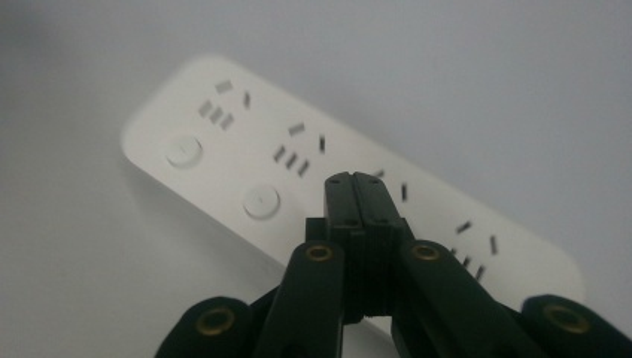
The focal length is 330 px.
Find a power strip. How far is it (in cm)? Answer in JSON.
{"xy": [231, 142], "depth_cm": 14.6}
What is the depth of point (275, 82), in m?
0.196
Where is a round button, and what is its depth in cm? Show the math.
Location: (261, 200)
Edges: (243, 202), (279, 202)
Span in pixels = 279 - 243 = 36 px
Physical span ≈ 1.5 cm
Distance = focal length · physical span / span in pixels = 330 · 1.5 / 36 = 13.8 cm
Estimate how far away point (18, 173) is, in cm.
17.0
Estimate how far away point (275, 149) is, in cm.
14.5
